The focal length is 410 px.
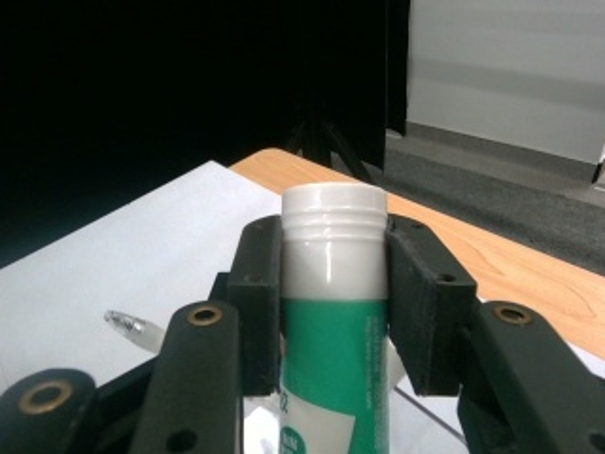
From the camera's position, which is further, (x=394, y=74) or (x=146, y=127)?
(x=394, y=74)

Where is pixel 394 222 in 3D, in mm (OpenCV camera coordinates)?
(21, -1, 96)

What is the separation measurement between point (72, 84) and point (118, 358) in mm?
643

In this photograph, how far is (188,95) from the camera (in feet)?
3.176

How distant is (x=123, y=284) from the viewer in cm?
37.9

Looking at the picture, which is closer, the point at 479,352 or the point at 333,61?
the point at 479,352

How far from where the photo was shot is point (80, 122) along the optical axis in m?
0.789

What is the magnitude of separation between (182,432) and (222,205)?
425 millimetres

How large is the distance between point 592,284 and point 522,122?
52.69 inches

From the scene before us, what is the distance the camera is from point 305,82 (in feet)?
4.313

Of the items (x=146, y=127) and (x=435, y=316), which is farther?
(x=146, y=127)

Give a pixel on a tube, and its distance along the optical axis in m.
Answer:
(331, 313), 0.084 m

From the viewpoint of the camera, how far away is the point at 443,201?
145.2 centimetres

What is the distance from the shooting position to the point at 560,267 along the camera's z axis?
352 mm

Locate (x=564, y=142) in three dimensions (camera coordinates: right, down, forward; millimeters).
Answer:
(895, -287, 1411)

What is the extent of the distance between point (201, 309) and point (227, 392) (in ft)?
0.066

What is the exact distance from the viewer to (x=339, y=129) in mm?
1397

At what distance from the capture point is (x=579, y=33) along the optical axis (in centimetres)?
122.9
